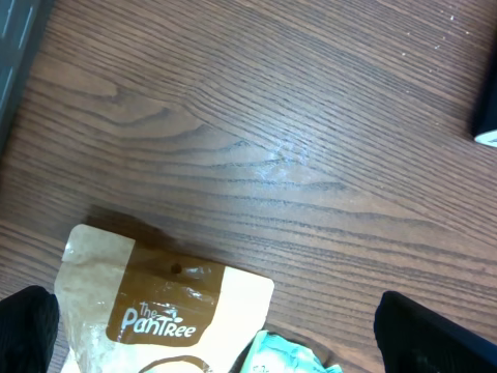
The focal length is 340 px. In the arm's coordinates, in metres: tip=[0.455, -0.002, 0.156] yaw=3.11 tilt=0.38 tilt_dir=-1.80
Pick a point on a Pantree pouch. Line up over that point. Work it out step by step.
Pantree pouch: pixel (164, 310)
Where the gripper would land: (194, 214)
Error right in the picture ≈ -0.021 m
Error up in the picture ≈ -0.060 m
Picture right, in the arm's axes = (cos(yaw), sin(yaw)) = (cos(3.11), sin(3.11)) = (-1.000, 0.032)
Picture up, in the arm's axes = (-sin(yaw), cos(yaw)) = (-0.032, -1.000)
Move = error right × picture right + error up × picture up = -0.021 × (-1.000, 0.032) + (-0.060) × (-0.032, -1.000) = (0.023, 0.059) m
Goal = tip + move = (0.455, -0.002) + (0.023, 0.059) = (0.478, 0.057) m
Length of the move = √(0.023² + 0.059²) = 0.063 m
Lined up to begin with (within 0.02 m)? 0.063 ≥ 0.02, so no
